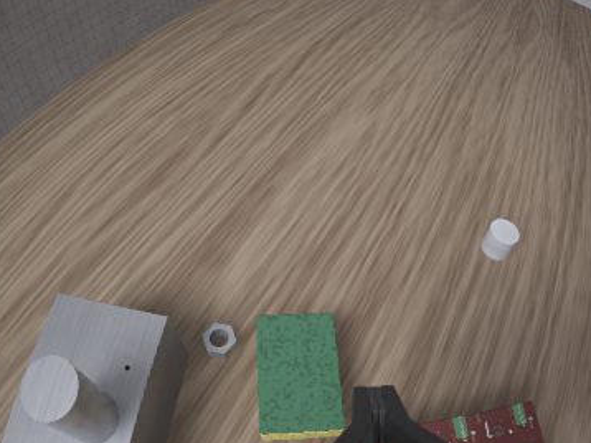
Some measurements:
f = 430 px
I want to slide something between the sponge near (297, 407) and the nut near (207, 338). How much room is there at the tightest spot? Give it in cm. 1.8
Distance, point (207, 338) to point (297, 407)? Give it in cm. 9.9
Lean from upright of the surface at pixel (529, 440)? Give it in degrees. 90
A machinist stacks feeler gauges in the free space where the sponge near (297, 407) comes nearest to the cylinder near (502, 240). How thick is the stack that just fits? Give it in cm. 18.6
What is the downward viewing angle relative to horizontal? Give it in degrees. 51
